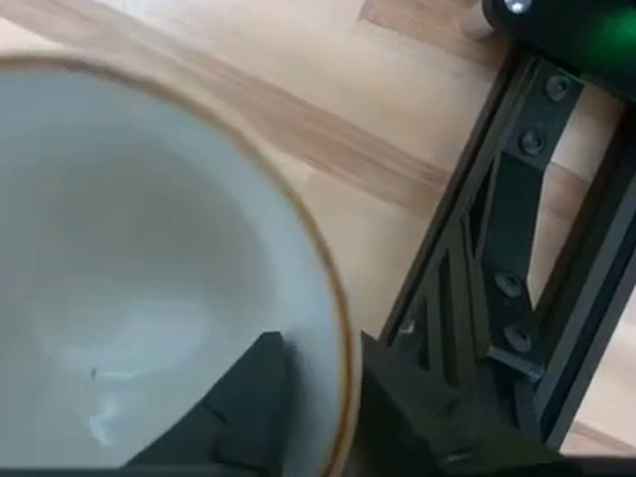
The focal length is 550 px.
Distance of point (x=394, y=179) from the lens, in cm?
21.3 centimetres
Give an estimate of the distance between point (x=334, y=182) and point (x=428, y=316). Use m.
0.059 metres
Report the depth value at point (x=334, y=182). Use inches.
8.2 inches
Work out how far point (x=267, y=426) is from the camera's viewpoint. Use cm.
6.7 centimetres
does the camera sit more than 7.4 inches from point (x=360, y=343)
No
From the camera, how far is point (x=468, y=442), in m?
0.064 metres
